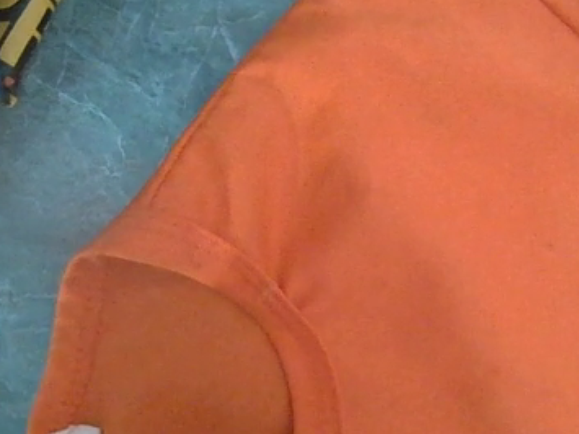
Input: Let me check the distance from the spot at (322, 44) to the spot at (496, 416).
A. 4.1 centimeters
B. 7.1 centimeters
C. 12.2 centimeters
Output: C
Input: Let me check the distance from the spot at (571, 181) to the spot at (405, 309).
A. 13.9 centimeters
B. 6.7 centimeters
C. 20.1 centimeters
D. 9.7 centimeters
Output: B
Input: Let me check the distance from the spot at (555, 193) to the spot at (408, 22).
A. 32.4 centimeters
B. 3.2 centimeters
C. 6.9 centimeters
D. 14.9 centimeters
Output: C
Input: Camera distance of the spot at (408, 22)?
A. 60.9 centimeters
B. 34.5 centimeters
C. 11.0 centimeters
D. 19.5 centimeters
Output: D
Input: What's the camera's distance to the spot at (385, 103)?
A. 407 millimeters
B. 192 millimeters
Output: B
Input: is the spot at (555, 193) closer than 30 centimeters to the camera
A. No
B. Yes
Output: B
